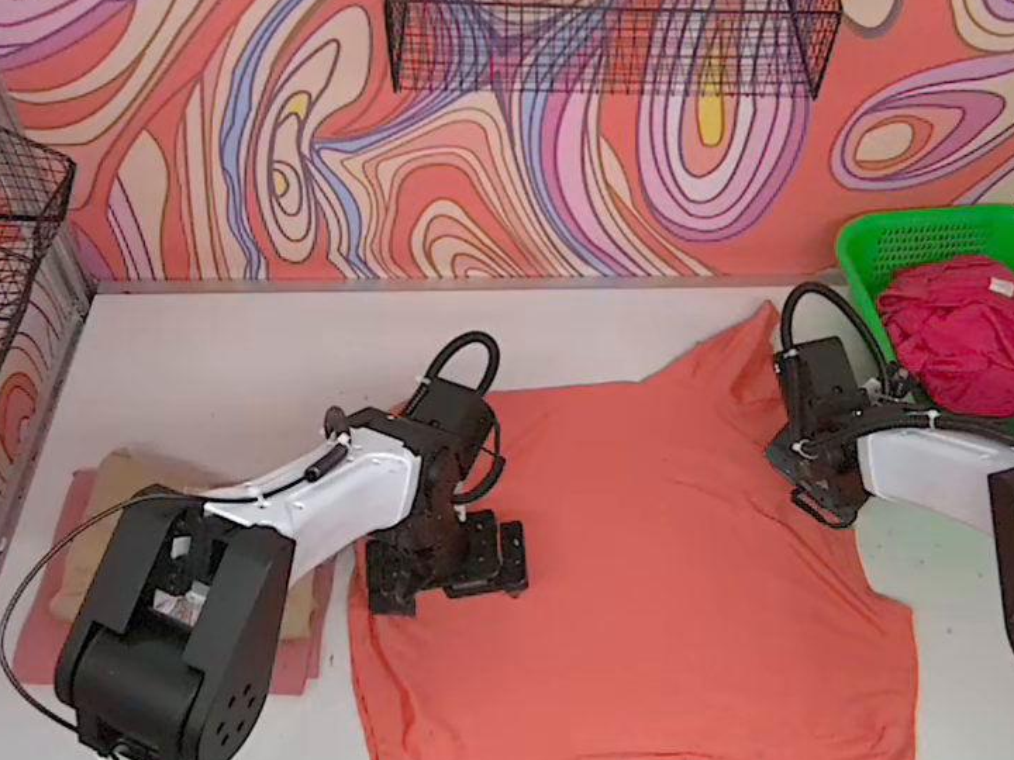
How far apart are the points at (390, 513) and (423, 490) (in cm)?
4.2
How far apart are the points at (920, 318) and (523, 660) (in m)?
0.56
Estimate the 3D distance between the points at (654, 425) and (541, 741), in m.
0.37
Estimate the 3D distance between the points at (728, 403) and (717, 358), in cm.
5.3
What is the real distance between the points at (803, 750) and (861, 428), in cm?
29.7
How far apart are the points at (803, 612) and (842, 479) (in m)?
0.19
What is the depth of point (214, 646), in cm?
51.6
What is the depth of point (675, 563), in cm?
99.2
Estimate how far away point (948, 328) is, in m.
1.09
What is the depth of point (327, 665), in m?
0.93
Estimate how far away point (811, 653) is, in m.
0.94
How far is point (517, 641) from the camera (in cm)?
94.2
